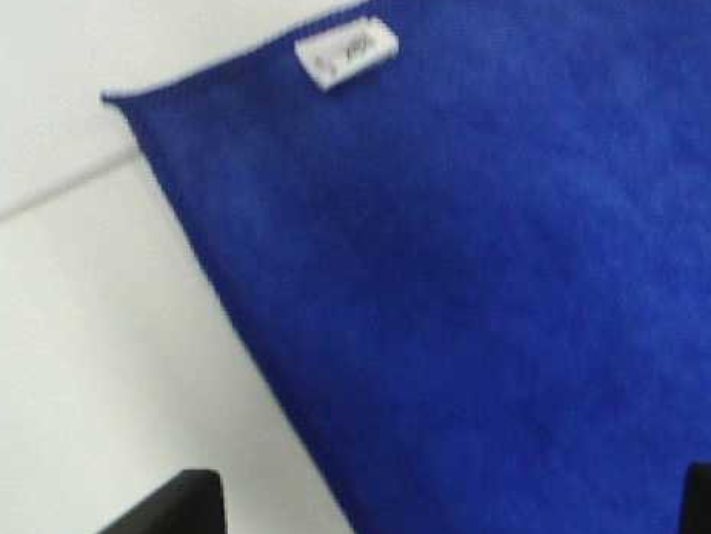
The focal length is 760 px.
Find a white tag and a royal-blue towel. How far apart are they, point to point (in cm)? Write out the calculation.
White tag: at (350, 48), depth ~ 24.7 cm
Royal-blue towel: at (610, 239), depth ~ 24.5 cm
Difference across the image ~ 10.4 cm
Depth difference = 24.7 - 24.5 = 0.2 cm
Total distance = sqrt(difference across the image**2 + depth difference**2) = sqrt(10.4**2 + 0.2**2) = 10.4 cm
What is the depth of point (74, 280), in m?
0.234
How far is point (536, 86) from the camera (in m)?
0.250
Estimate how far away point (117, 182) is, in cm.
23.8
